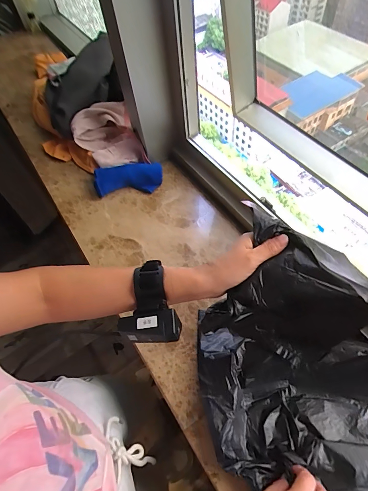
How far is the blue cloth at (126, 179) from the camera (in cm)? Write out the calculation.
Endpoints: (93, 182), (162, 176)
True size ≈ 14.8 cm
Size in pixels = sqrt((162 - 93)^2 + (182 - 176)^2) = 69 px
Focal length ≈ 310 px
Depth = focal length * true size / size in pixels = 310 * 14.8 / 69 = 66.5 cm
